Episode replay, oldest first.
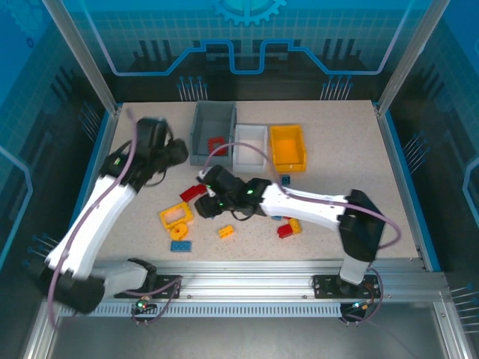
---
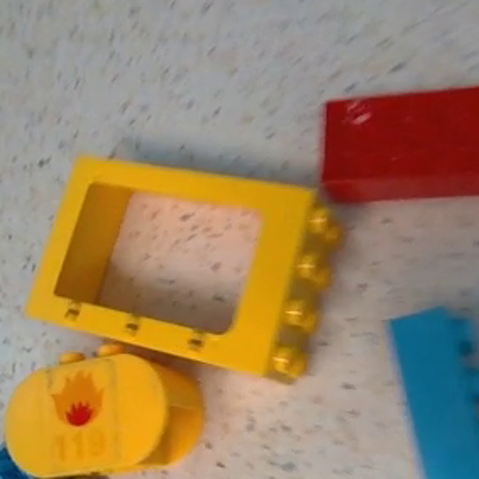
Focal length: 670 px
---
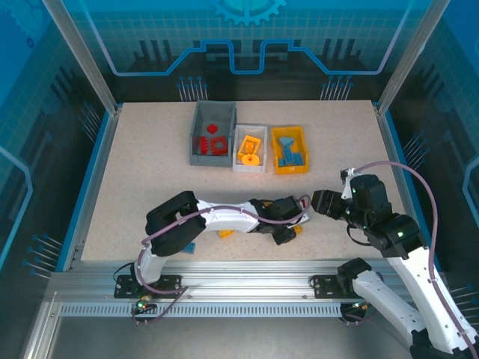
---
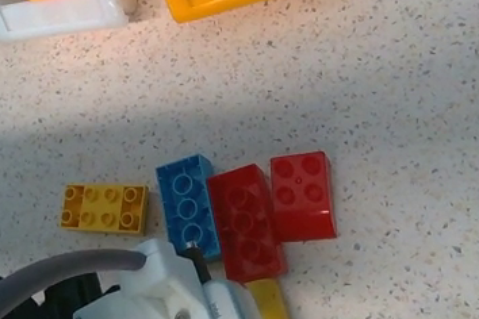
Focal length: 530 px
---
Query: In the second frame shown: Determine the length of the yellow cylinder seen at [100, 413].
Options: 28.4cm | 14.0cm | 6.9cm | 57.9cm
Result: 6.9cm
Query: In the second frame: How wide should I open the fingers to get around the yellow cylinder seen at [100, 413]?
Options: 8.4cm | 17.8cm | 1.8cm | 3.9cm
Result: 3.9cm
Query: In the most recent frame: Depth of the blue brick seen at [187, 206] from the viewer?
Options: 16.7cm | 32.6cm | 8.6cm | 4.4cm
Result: 32.6cm
